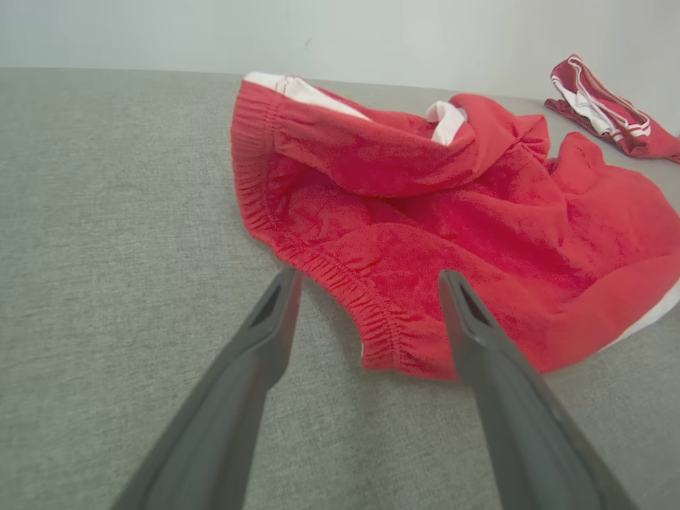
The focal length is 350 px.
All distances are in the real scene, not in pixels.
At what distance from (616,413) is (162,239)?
0.772 ft

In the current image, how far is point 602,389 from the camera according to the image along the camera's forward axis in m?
0.164

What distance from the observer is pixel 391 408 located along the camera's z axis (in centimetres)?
14.0

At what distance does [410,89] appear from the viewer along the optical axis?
15.89 inches

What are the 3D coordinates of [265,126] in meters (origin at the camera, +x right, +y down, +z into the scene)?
(-0.029, -0.050, 0.135)

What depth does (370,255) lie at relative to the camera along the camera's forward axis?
0.518 ft

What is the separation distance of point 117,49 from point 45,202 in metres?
0.410

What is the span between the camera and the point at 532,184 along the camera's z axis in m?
0.204

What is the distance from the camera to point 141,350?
5.35 inches

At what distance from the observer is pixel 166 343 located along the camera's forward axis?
139 mm

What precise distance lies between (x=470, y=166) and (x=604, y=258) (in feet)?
0.356

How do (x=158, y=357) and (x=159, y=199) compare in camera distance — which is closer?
(x=158, y=357)

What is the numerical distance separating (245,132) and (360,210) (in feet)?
0.206

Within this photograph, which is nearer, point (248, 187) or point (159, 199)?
point (248, 187)

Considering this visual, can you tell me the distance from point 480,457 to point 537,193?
0.152 metres

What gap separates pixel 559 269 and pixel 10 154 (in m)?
0.318

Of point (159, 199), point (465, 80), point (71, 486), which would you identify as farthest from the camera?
point (465, 80)

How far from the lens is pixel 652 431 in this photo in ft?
0.511

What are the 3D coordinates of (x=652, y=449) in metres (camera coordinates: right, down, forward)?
(0.147, 0.092, 0.150)

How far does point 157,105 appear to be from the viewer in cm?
25.9

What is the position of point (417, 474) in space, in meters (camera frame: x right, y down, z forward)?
(0.029, 0.082, 0.127)

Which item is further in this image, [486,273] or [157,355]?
[486,273]

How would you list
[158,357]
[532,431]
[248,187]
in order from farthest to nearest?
[248,187]
[158,357]
[532,431]
